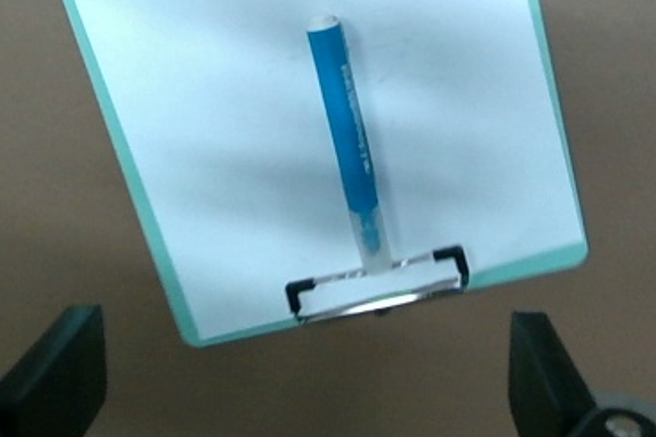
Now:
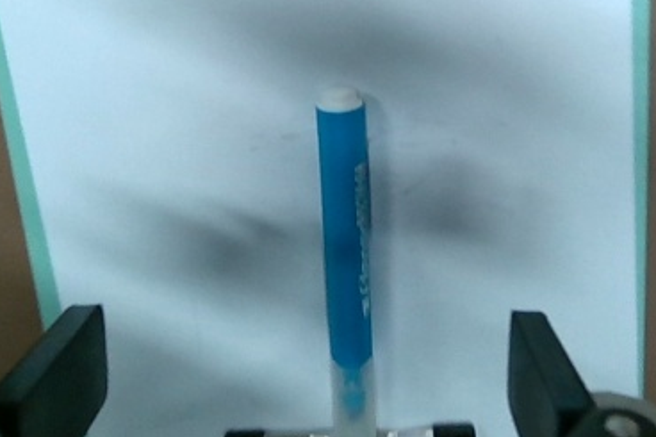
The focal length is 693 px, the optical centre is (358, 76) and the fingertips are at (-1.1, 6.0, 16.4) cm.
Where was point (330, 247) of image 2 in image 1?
[334, 129]
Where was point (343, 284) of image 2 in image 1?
[348, 154]
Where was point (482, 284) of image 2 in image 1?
[447, 138]
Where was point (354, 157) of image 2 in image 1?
[338, 60]
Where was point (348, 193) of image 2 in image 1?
[339, 85]
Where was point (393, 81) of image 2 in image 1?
[356, 4]
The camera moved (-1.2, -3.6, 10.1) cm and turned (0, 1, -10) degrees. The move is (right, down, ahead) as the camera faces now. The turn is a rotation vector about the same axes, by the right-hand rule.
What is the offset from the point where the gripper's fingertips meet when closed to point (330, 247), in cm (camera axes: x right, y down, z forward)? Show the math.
Match in image 1: (334, 129)
Lens distortion: small
Corrected for the turn = (334, 129) rotated by (0, -1, 10) degrees = (313, 123)
Parallax in y = 123 - 247 = -124 px
Pixels from centre = 123 - 76 = 47 px
Depth = (focal length * move down - pixels from centre * move ahead) / parallax = (693 * (-3.6) - 47 * 10.1) / (-124) = (-2494.8 - 474.7) / (-124) = -2969.5 / (-124) = 23.9 cm
Right of the camera = (x - centre x) * depth / focal length = (330 - 358) * 23.9 / 693 = -1.0 cm
Down from the camera = (y - centre y) * depth / focal length = (247 - 76) * 23.9 / 693 = 5.9 cm
From the fingertips = (right, down, depth) - fingertips = (-1.0, 5.9, 23.9) - (-1.1, 6.0, 16.4) = (0.1, -0.1, 7.5) cm
Would the fingertips close on that exact spot? no
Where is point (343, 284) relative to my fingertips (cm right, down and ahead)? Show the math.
Match in image 1: (348, 154)
Lens distortion: small
Corrected for the turn = (348, 154) rotated by (0, -1, 10) degrees = (323, 150)
Parallax in y = 150 - 284 = -134 px
Pixels from centre = 150 - 76 = 74 px
Depth = (focal length * move down - pixels from centre * move ahead) / parallax = (693 * (-3.6) - 74 * 10.1) / (-134) = (-2494.8 - 747.4) / (-134) = -3242.2 / (-134) = 24.2 cm
Right of the camera = (x - centre x) * depth / focal length = (343 - 358) * 24.2 / 693 = -0.5 cm
Down from the camera = (y - centre y) * depth / focal length = (284 - 76) * 24.2 / 693 = 7.3 cm
From the fingertips = (right, down, depth) - fingertips = (-0.5, 7.3, 24.2) - (-1.1, 6.0, 16.4) = (0.6, 1.3, 7.8) cm
Would the fingertips close on that exact spot? no
